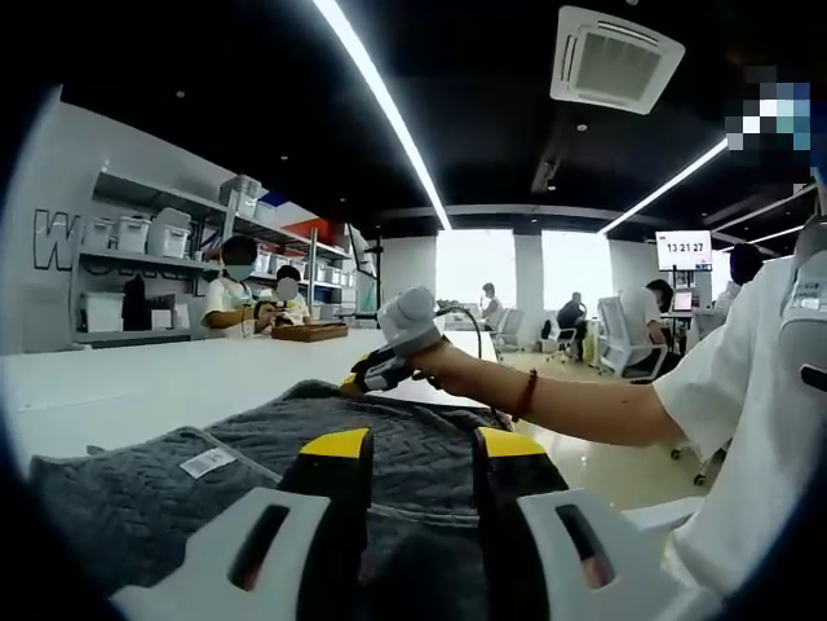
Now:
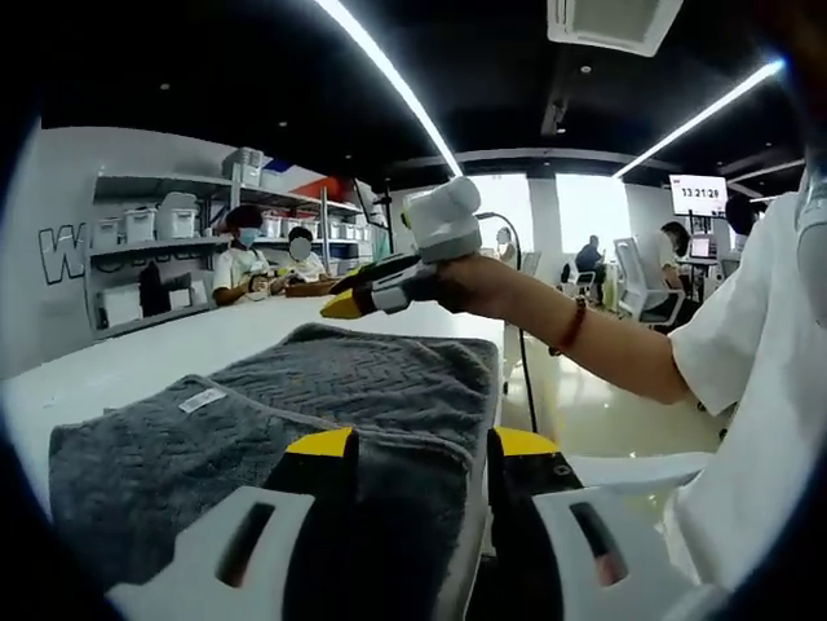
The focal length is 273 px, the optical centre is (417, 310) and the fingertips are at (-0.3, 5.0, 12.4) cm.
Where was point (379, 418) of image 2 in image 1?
[418, 495]
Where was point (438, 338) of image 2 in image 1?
[449, 406]
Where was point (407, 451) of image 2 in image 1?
[464, 531]
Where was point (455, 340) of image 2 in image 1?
[467, 410]
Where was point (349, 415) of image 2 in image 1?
[385, 492]
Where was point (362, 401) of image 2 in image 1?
[393, 477]
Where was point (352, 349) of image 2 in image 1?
[361, 414]
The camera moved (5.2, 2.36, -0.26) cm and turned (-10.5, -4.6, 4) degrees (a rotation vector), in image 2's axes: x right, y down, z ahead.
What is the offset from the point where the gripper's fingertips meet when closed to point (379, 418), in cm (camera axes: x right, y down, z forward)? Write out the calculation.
Same point in image 1: (418, 495)
Lens distortion: significant, but it mostly cancels in the depth
Corrected for the turn = (418, 495) rotated by (10.5, 4.6, -4) degrees = (449, 429)
Parallax in x = 449 - 379 = 70 px
Pixels from centre = 449 - 417 = 32 px
Depth = (focal length * move right - pixels from centre * move ahead) / parallax = (273 * 5.2 - 32 * (-0.26)) / 70 = (1419.6 - (-8.32)) / 70 = 1427.92 / 70 = 20.4 cm
Right of the camera ≈ -3.1 cm
Down from the camera ≈ 8.6 cm
From the fingertips = (right, down, depth) - fingertips = (-3.1, 8.6, 20.4) - (-0.3, 5.0, 12.4) = (-2.8, 3.6, 8.0) cm
If I closed now, would that point be between the fingertips? no
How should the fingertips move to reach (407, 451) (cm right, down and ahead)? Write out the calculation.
Same point in image 1: (464, 531)
Lens distortion: too large to triangulate
Depth ≈ 14.5 cm
Right of the camera ≈ -0.6 cm
Down from the camera ≈ 8.3 cm
From the fingertips = (right, down, depth) - fingertips = (-0.6, 8.3, 14.5) - (-0.3, 5.0, 12.4) = (-0.3, 3.3, 2.1) cm
If I closed now, would that point be between the fingertips? no
